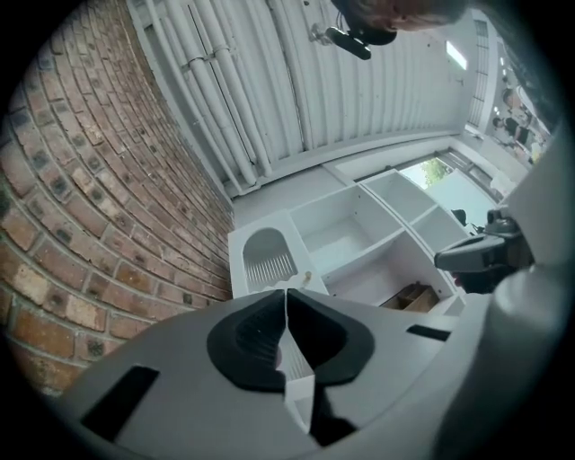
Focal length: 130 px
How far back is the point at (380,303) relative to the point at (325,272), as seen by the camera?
3.0 inches
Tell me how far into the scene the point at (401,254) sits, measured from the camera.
19.0 inches
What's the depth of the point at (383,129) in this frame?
56.8 inches
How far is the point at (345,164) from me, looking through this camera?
53.6 inches
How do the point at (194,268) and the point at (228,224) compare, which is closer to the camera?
the point at (194,268)
